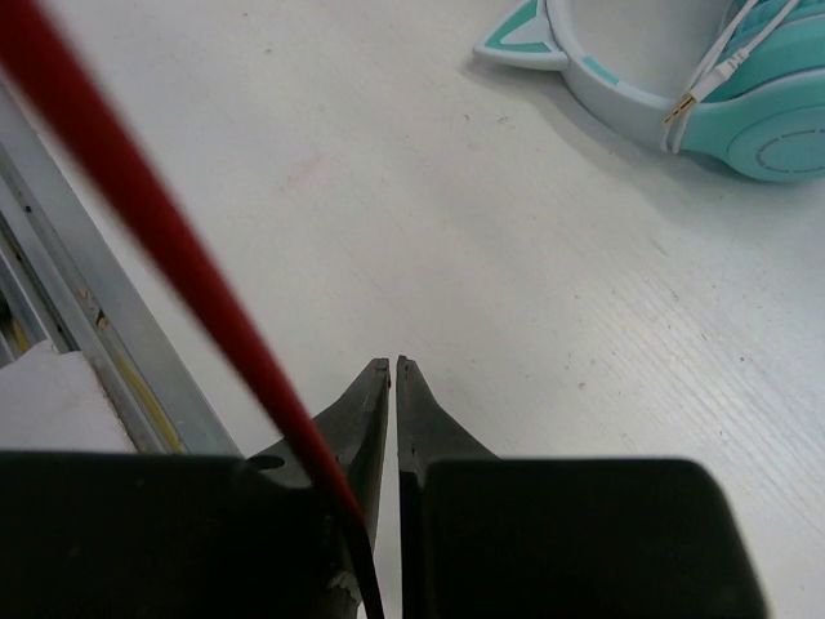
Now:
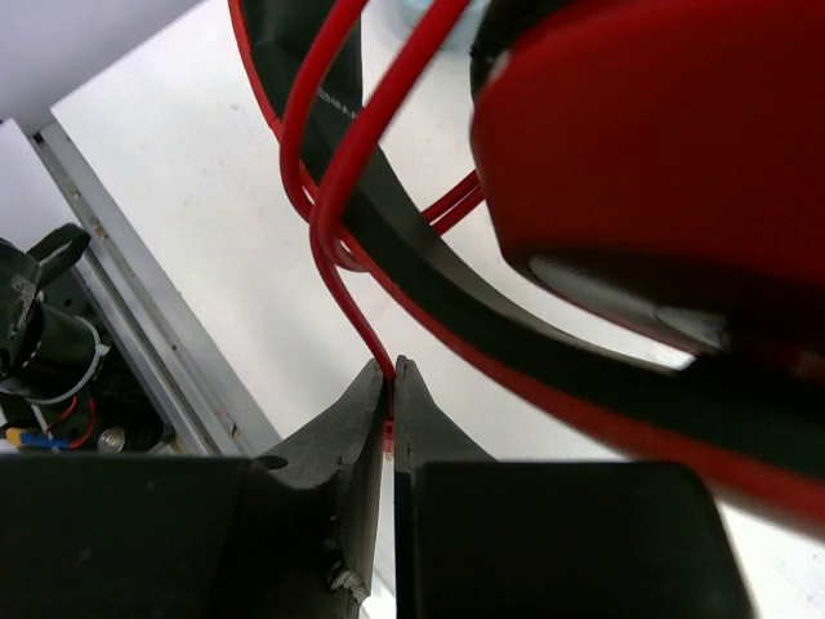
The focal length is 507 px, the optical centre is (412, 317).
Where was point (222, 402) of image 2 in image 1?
[86, 282]
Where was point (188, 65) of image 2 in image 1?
out of view
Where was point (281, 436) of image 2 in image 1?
[160, 325]
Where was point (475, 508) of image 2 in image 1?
on the gripper
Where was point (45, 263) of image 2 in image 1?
out of view
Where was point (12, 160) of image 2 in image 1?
out of view
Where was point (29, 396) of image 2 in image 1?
out of view
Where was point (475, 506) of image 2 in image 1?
on the gripper
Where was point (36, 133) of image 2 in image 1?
out of view
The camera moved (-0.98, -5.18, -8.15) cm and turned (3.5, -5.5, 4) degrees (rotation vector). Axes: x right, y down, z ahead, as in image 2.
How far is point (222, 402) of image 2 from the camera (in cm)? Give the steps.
Match in image 1: (86, 282)
Lens distortion: small
Corrected for the turn = (86, 282) rotated by (-3.5, 5.5, -4) degrees = (151, 334)
Parallax in x = 151 − 222 = -71 px
Pixels from centre = 151 − 412 = -261 px
Depth = (focal length × move right − pixels from centre × move ahead) / parallax = (507 × (-0.98) − (-261) × (-8.15)) / (-71) = (-496.86 − 2127.15) / (-71) = -2624.01 / (-71) = 37.0 cm
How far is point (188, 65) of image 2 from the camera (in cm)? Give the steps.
Match in image 1: out of view, so can't triangulate
Depth by eye ≈ 48.8 cm
